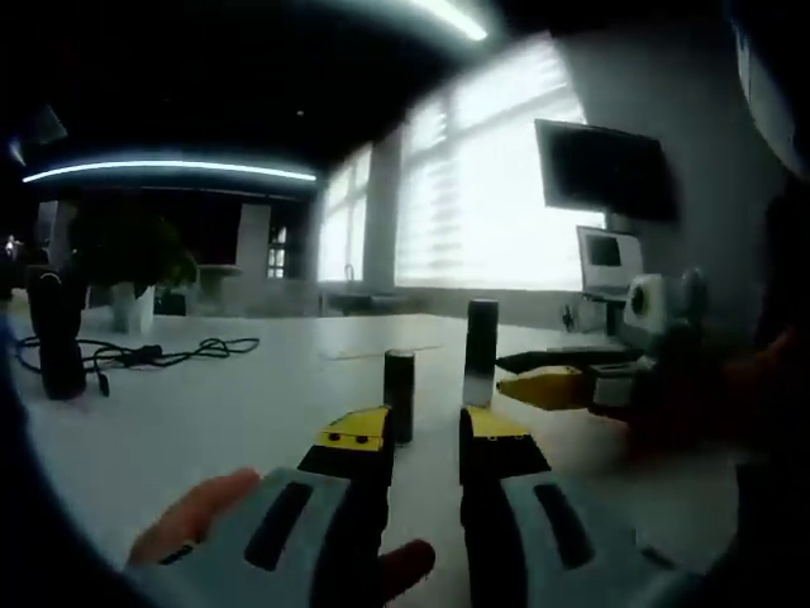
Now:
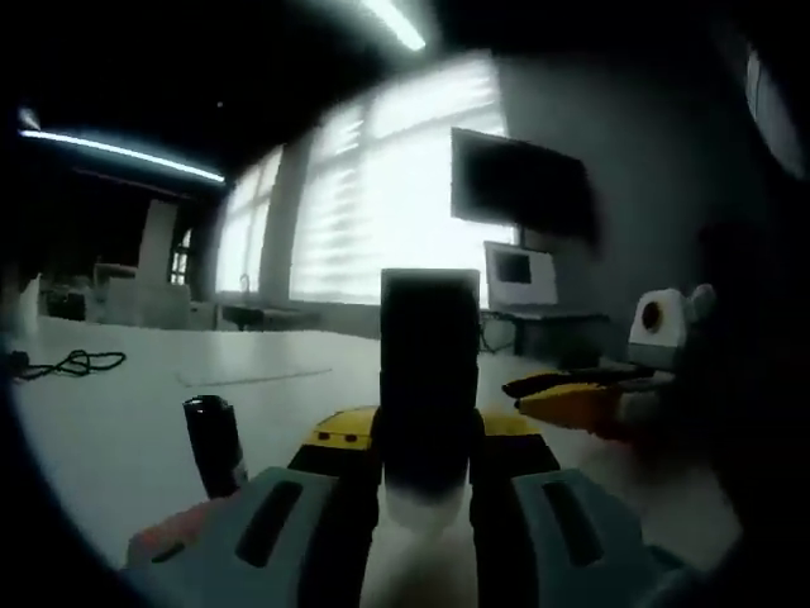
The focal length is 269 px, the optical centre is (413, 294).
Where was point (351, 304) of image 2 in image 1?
[453, 289]
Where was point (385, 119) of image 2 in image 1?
[467, 111]
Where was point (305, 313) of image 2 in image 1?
[410, 298]
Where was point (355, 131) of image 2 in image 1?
[441, 124]
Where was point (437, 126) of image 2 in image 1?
[517, 113]
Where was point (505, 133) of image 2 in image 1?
[583, 119]
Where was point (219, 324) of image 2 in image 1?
[324, 312]
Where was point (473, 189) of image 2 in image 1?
[562, 177]
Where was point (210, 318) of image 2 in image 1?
[316, 306]
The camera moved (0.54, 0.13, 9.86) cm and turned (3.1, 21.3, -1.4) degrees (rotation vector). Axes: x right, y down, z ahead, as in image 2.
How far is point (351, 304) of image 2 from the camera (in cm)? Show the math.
Match in image 1: (453, 289)
Lens distortion: small
Corrected for the turn = (453, 289) rotated by (-3.1, -21.3, 1.4) degrees = (352, 304)
Parallax in x = 352 − 351 = 1 px, too small to triangulate
Depth by eye ≈ 172.7 cm
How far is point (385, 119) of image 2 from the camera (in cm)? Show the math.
Match in image 1: (467, 111)
Lens distortion: too large to triangulate
Depth by eye ≈ 172.7 cm
